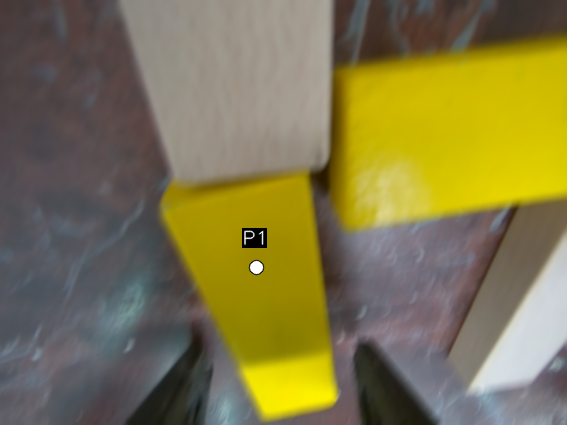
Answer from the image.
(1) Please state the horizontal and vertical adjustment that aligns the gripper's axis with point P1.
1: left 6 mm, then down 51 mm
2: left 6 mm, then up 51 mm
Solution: 2
